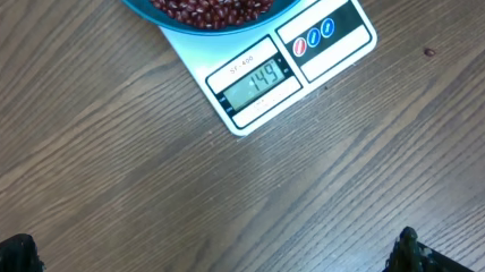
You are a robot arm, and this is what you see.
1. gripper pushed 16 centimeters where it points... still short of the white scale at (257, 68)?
Yes
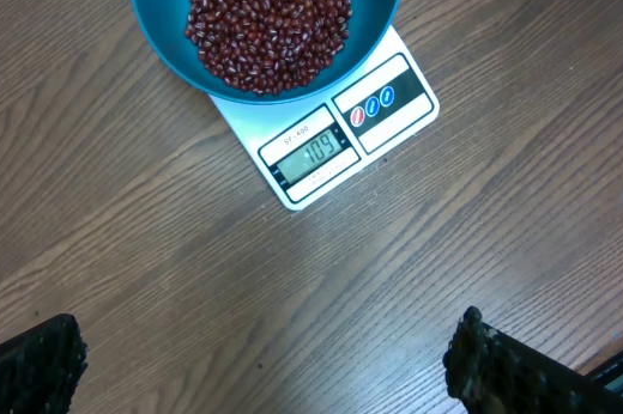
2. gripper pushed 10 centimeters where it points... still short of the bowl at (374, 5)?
Yes
